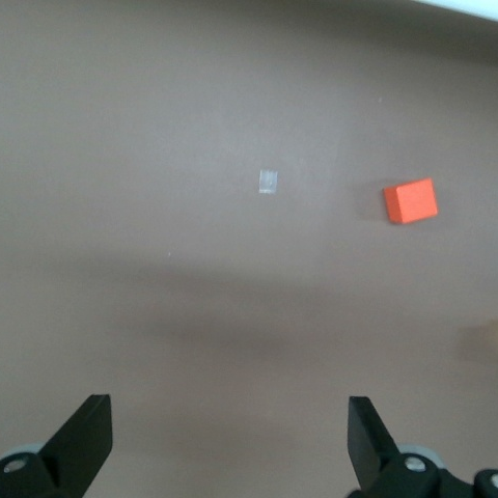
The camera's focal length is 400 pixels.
Operator: how much distance between gripper fingers and the orange cube
A. 97 cm
B. 44 cm
C. 66 cm
Robot: B. 44 cm
